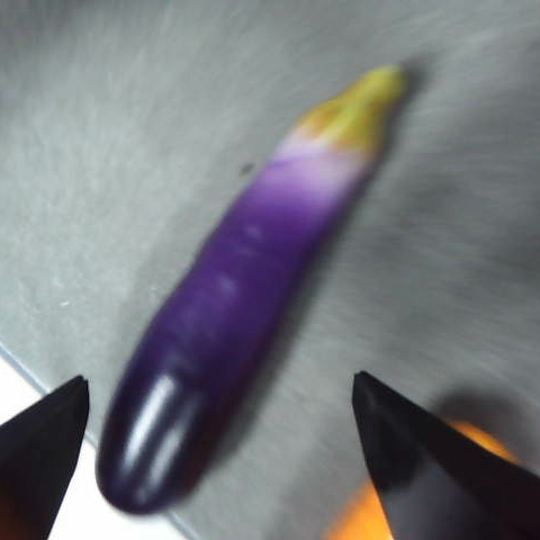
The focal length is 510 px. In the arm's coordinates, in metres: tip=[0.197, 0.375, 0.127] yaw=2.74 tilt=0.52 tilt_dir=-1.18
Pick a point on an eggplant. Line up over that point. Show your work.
Eggplant: pixel (234, 305)
Going straight down, the gripper lands at: (308, 337)
Gap right in the image: about -0.020 m
Gap up in the image: about 0.014 m
Image right, in the arm's axes = (cos(yaw), sin(yaw)) = (cos(2.74), sin(2.74)) = (-0.920, 0.391)
Image up, in the arm's axes = (-sin(yaw), cos(yaw)) = (-0.391, -0.920)
Move = gap right * image right + gap up * image up = -0.020 * (-0.920, 0.391) + 0.014 * (-0.391, -0.920) = (0.013, -0.021) m
Goal = tip + move = (0.197, 0.375) + (0.013, -0.021) = (0.210, 0.354) m
Length of the move = sqrt(0.013^2 + (-0.021)^2) = 0.025 m
Already lined up (within 0.02 m)? 0.025 >= 0.02, so no
